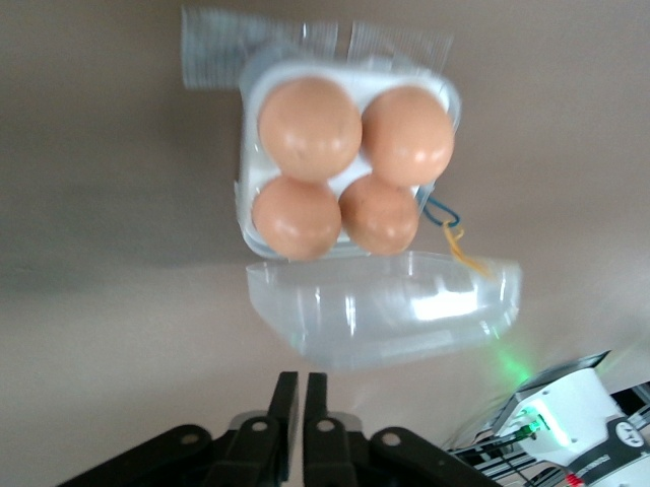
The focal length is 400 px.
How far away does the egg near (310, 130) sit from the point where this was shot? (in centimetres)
about 16.5cm

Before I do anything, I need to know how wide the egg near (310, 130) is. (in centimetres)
about 4.3cm

